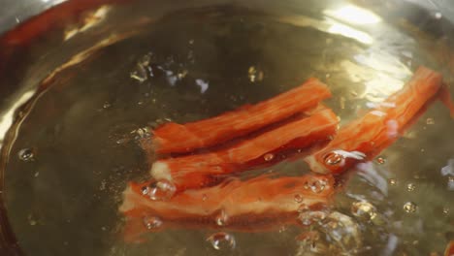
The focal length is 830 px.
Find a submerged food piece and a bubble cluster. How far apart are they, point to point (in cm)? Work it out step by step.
Submerged food piece: pixel (226, 206), depth: about 31.1 cm
Bubble cluster: pixel (159, 190), depth: about 31.6 cm
Difference across the image: about 2.6 cm
Depth difference = 31.6 - 31.1 = 0.5 cm
Distance = sqrt(difference across the image^2 + depth difference^2) = sqrt(2.6^2 + 0.5^2) = 2.6 cm
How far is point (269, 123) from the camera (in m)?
0.34
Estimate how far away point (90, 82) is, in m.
0.36
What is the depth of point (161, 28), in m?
0.39
